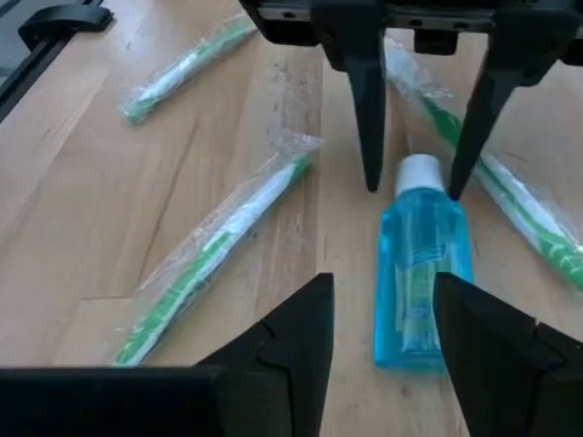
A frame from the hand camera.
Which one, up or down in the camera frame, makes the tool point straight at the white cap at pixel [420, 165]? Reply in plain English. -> In this camera frame, the fingers aim at the white cap at pixel [420, 165] once they move up.
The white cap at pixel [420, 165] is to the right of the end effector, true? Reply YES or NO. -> YES.
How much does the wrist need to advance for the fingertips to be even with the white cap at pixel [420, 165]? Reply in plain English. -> The white cap at pixel [420, 165] lies ahead of the gripper tips, along the gripper axis, by 0.082 meters.
